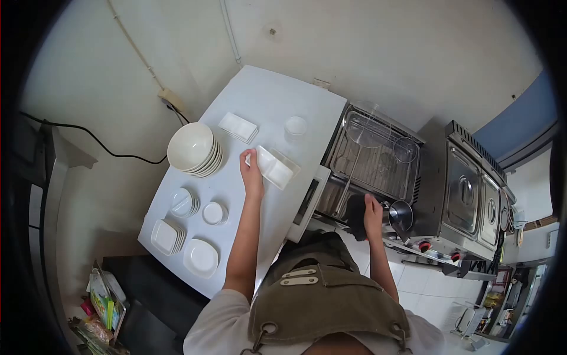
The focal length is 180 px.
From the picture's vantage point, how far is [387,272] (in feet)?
1.19

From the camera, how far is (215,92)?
2.322 feet

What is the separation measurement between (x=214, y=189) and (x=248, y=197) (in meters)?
0.21

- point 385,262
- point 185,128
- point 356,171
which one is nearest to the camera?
point 385,262

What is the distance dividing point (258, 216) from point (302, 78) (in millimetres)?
680

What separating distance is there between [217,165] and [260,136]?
192mm

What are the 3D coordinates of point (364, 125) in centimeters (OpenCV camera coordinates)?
(34.2, -22.7, 73.8)

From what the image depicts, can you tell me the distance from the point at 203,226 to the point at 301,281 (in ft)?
1.36

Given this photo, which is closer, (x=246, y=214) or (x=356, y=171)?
(x=246, y=214)

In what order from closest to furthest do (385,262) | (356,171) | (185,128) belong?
(385,262) → (185,128) → (356,171)

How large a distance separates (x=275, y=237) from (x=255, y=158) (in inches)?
10.29

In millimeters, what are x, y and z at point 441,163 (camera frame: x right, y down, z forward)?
(678, -53, 578)

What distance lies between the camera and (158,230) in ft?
1.52

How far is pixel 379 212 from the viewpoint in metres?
0.43

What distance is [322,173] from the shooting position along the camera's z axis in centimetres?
62.8

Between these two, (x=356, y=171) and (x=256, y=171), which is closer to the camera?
(x=256, y=171)

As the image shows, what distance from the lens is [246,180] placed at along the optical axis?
45.0cm

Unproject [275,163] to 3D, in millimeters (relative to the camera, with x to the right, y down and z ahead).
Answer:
(-33, -34, 498)

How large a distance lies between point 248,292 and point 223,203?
0.976 ft

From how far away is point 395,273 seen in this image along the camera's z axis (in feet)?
3.92

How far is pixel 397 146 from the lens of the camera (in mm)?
714

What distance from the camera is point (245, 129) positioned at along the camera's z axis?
1.922 feet
